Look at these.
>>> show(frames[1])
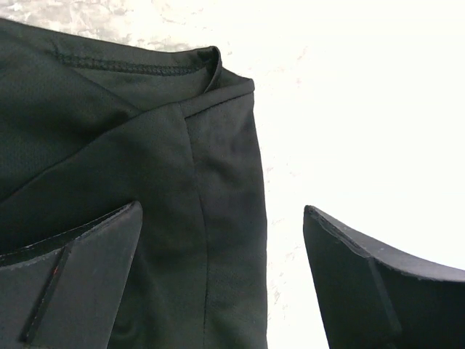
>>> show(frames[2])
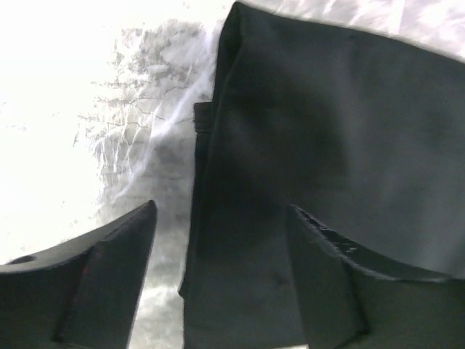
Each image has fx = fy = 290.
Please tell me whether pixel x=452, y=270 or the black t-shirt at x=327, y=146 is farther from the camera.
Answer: Pixel x=452, y=270
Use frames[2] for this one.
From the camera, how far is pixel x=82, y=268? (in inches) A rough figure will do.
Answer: ~3 inches
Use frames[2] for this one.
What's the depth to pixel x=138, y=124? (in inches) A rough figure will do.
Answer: ~6 inches
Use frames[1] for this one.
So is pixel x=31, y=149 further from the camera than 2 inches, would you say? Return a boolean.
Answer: True
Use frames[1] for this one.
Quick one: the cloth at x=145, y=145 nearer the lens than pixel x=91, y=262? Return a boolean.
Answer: False
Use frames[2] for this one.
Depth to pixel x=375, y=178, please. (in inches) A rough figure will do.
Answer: ~7 inches
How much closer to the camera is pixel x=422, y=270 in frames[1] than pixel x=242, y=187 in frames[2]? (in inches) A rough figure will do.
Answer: 4 inches
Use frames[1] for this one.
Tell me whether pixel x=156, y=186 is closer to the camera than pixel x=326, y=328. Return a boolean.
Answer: False
